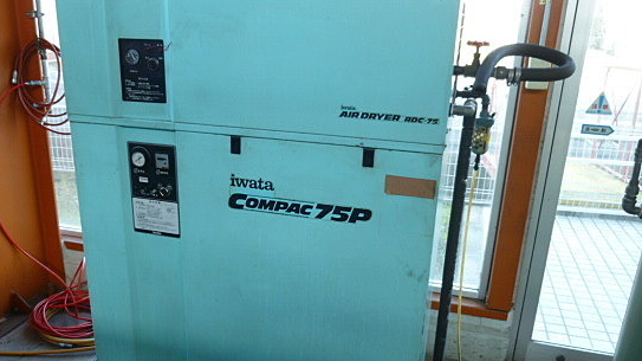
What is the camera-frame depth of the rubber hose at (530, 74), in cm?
160.6
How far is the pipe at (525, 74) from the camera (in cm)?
160.6
